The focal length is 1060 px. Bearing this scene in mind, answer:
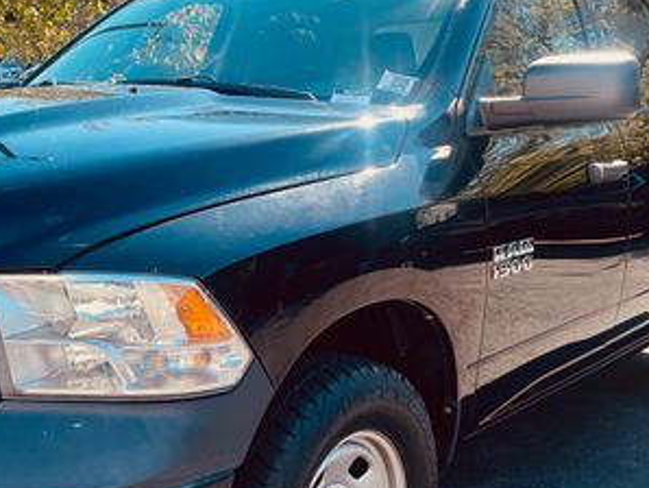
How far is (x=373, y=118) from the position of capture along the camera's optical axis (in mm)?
2745

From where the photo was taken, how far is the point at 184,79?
10.8ft

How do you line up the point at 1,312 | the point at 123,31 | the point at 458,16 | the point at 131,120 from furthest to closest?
the point at 123,31, the point at 458,16, the point at 131,120, the point at 1,312

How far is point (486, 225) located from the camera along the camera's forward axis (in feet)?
9.58

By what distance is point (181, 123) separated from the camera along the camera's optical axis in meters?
2.58

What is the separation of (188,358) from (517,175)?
143cm

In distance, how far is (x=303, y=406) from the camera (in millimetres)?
2252

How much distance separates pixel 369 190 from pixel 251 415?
68 centimetres

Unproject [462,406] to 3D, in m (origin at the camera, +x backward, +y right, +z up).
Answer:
(-2.97, 0.38, -0.45)

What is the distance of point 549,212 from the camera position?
327cm

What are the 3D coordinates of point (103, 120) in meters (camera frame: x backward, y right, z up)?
(-2.58, -0.54, 0.30)

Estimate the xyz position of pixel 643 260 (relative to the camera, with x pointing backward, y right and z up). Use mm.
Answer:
(-3987, 1150, -62)

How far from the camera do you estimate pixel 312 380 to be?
91.4 inches

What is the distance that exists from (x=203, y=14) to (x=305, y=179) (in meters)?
1.48

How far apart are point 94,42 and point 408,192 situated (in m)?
1.73

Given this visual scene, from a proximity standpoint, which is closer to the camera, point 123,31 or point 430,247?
point 430,247

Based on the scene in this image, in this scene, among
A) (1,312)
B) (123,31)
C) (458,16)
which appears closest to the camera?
(1,312)

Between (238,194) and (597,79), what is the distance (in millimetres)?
1199

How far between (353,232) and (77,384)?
769 mm

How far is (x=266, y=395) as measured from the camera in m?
2.12

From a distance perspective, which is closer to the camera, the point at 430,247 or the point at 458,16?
the point at 430,247

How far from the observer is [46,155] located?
222cm
